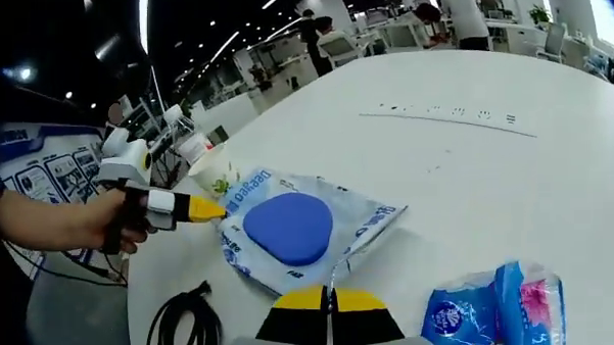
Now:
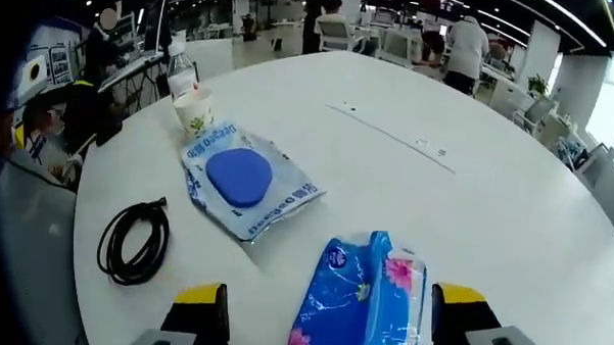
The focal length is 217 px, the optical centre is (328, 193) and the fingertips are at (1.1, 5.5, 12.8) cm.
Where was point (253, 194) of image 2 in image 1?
[314, 245]
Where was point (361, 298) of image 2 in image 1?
out of view
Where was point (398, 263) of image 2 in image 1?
[528, 290]
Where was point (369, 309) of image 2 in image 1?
out of view
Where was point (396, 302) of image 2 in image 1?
out of view
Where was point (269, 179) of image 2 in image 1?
[329, 222]
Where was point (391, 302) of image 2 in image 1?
out of view
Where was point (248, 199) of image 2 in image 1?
[309, 253]
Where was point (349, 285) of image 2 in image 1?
out of view
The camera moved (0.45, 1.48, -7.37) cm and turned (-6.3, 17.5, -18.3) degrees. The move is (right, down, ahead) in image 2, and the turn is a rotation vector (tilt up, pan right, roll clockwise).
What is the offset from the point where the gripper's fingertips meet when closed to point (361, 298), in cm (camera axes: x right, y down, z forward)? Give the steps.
Same point in image 1: out of view, so can't triangulate
Estimated depth ≈ 15.8 cm
Right of the camera ≈ 2.6 cm
Down from the camera ≈ 8.5 cm
From the fingertips = (right, down, depth) - fingertips = (2.6, 8.5, 15.8) - (1.1, 5.5, 12.8) = (1.5, 3.0, 3.0) cm
Between the fingers? no
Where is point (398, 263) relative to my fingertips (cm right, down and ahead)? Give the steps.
Same point in image 1: (528, 290)
Lens distortion: too large to triangulate
Estimated depth ≈ 19.2 cm
Right of the camera ≈ 6.7 cm
Down from the camera ≈ 6.7 cm
From the fingertips = (right, down, depth) - fingertips = (6.7, 6.7, 19.2) - (1.1, 5.5, 12.8) = (5.6, 1.2, 6.4) cm
Between the fingers? no
